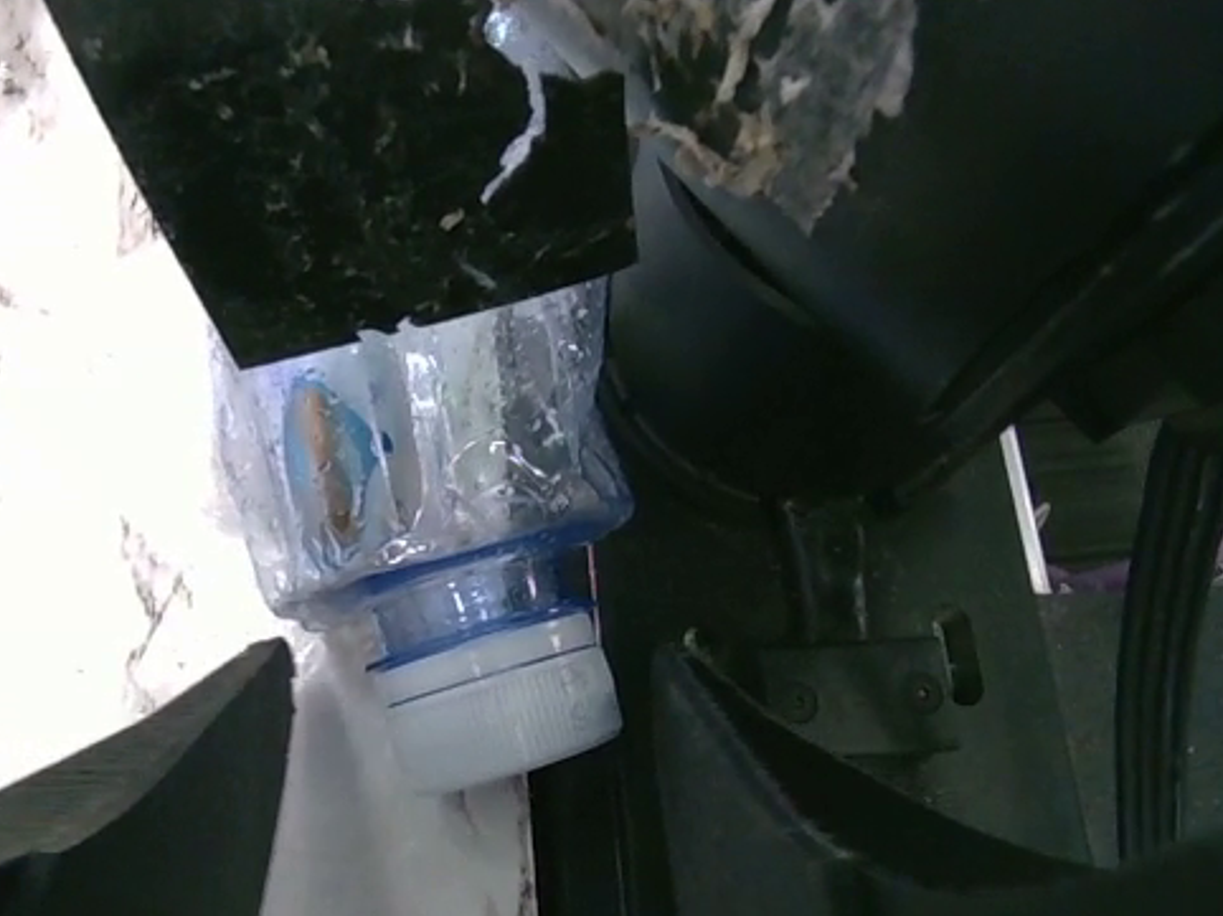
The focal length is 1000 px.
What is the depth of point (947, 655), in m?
0.157
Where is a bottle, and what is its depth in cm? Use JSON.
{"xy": [432, 468], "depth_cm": 12.7}
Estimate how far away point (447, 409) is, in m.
0.127
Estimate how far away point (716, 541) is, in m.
0.162
